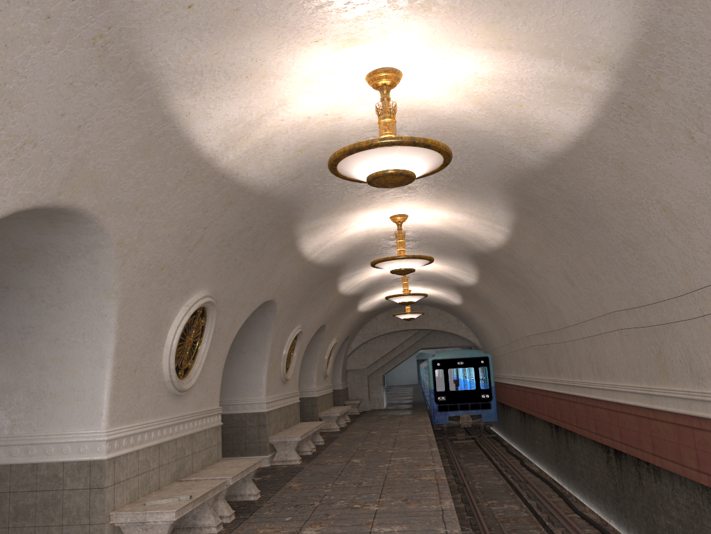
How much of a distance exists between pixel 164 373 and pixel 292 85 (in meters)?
3.56

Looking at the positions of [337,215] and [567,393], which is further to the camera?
[567,393]

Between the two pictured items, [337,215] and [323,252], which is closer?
[337,215]

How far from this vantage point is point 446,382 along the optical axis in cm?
2072

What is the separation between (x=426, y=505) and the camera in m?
7.32

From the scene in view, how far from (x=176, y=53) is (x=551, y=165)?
154 inches

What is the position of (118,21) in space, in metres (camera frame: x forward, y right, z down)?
(3.40, -1.31, -1.35)

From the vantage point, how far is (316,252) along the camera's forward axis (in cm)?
1021

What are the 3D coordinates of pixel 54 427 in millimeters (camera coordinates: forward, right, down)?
(5577, -2726, 1450)

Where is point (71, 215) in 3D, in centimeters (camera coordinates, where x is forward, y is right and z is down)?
(449, -207, -37)

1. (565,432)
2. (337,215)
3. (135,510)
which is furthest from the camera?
(565,432)

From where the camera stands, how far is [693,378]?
619 cm

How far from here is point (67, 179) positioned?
4054 millimetres

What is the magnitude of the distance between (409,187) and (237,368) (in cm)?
528

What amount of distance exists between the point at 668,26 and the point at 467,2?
48.3 inches

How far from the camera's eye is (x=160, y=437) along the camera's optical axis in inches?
263

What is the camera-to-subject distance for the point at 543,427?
14453mm

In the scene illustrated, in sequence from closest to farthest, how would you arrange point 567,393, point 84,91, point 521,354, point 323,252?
point 84,91 → point 323,252 → point 567,393 → point 521,354

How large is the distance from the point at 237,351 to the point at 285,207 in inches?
188

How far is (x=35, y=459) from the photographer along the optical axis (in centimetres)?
552

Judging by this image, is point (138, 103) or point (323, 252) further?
point (323, 252)

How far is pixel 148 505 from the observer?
5.68 meters

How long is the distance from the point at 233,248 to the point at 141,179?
259 cm
